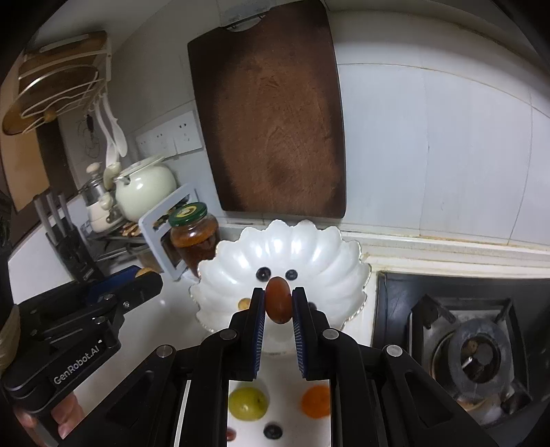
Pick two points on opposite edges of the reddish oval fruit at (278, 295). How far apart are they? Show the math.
Actual size ≈ 2.9 cm
Opposite edges: (278, 276), (278, 324)
Size in the image = 324 - 276 = 48 px
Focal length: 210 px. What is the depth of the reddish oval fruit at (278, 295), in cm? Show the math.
Distance = focal length * actual size / size in the image = 210 * 2.9 / 48 = 12.7 cm
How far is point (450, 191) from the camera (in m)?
0.279
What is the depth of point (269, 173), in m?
0.369
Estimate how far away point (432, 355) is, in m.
0.199
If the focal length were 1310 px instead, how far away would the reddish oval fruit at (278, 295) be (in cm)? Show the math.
Distance = focal length * actual size / size in the image = 1310 * 2.9 / 48 = 79.1 cm
